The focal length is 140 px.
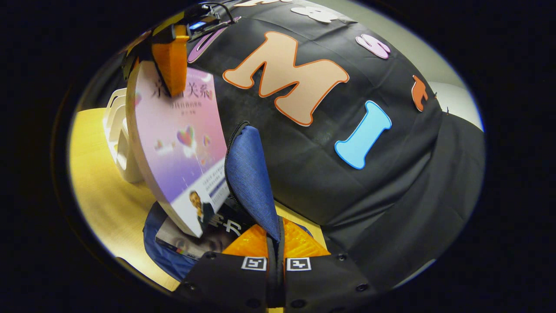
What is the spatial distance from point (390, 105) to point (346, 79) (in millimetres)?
225

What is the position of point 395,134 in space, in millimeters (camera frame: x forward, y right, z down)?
(414, 478, -117)

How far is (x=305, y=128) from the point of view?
1.470ft

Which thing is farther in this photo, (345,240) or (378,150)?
(345,240)

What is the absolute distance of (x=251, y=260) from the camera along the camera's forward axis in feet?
0.20

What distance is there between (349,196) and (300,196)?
8.42 inches

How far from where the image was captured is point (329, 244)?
1.994ft

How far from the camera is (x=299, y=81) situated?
0.38 meters

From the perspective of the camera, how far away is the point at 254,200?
0.10 metres

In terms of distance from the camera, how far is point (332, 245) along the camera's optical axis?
0.60 m

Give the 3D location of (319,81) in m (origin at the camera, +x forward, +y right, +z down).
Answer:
(0.373, 0.134, -0.290)

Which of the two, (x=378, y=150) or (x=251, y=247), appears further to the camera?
(x=378, y=150)

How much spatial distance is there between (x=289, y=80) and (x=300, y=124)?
0.17m

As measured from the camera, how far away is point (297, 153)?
0.48m

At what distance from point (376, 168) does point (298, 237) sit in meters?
0.54

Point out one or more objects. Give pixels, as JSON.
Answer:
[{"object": "blue schoolbag", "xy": [163, 254]}]

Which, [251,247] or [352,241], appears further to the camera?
[352,241]

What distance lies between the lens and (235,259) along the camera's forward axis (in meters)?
0.06
